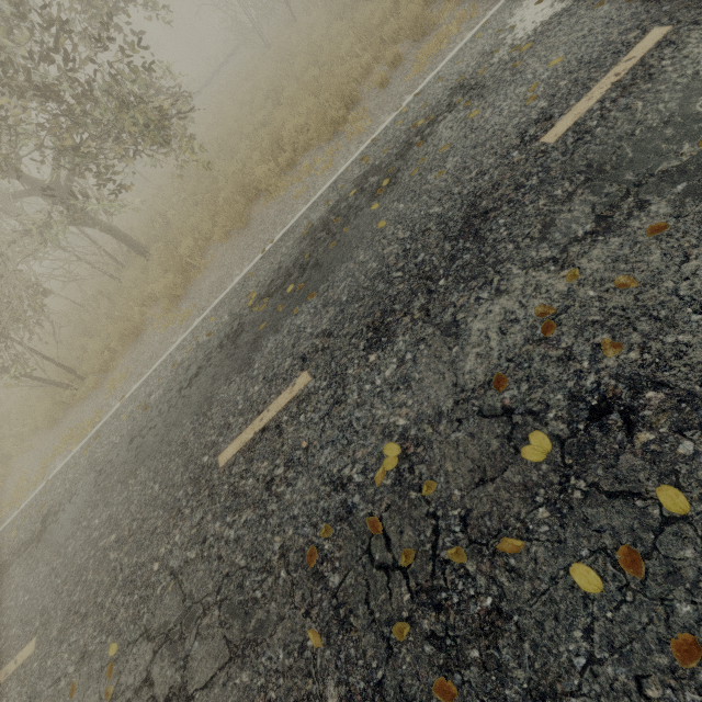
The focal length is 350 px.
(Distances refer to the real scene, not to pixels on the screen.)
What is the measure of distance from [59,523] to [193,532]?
380 centimetres

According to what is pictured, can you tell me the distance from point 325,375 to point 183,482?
2307mm

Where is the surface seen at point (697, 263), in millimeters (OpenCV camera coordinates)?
(2292, -577, 2324)

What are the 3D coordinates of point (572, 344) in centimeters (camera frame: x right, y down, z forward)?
(159, -4, 252)

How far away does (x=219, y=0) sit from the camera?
18.3 metres

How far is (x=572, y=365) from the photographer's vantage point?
8.07 feet

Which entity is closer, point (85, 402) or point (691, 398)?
point (691, 398)

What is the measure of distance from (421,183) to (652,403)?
3590mm

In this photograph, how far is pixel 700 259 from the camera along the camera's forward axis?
7.63 ft

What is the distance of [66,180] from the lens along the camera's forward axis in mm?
9992

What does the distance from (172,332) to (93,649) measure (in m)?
5.49

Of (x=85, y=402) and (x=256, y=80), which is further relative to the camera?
(x=256, y=80)

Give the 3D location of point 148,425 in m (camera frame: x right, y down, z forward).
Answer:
(-3.29, 1.21, 5.71)

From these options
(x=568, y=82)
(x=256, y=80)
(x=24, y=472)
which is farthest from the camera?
(x=256, y=80)

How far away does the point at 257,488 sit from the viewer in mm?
3582

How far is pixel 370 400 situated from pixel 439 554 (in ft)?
4.46

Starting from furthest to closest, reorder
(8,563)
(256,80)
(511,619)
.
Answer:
(256,80) > (8,563) > (511,619)

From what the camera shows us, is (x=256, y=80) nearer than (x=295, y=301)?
No

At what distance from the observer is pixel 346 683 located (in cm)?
233

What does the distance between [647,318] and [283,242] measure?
536cm

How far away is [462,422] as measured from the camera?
2.70 m

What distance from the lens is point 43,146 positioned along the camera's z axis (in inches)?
328

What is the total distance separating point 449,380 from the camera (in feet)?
9.63
